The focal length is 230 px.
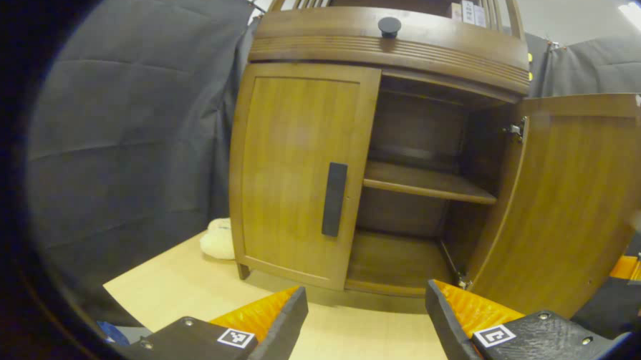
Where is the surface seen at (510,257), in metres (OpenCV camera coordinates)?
(0.379, 0.192, 0.325)

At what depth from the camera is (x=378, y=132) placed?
29.48 inches

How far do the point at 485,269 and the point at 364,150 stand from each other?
42.5 cm

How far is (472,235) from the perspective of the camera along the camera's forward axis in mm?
502

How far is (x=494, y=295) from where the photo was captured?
1.072 feet

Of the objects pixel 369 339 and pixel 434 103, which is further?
pixel 434 103

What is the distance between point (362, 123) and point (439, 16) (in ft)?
1.040

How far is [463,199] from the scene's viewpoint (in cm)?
41.3

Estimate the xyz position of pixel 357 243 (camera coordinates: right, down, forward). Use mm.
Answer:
(118, 247, 742)

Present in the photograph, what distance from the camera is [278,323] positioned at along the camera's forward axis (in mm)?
91

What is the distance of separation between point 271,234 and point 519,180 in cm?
56.7

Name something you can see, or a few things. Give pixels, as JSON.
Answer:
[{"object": "bench", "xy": [361, 354]}]

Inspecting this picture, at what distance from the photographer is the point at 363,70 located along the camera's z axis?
1.244 ft

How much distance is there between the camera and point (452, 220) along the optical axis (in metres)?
0.679

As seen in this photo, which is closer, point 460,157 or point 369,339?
point 369,339

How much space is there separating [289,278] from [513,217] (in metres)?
0.566

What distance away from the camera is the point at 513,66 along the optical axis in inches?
11.03
